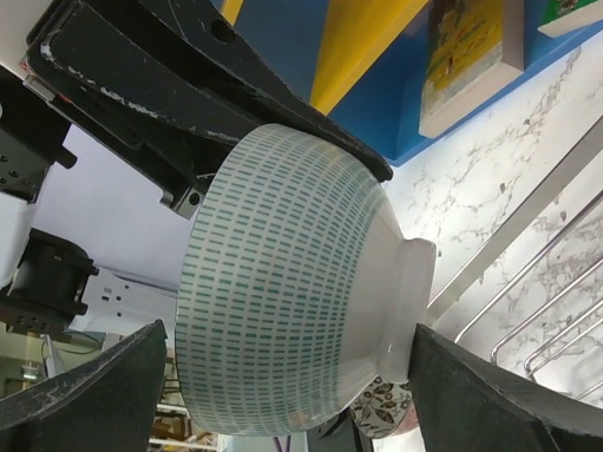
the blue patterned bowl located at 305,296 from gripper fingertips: 3.0 cm
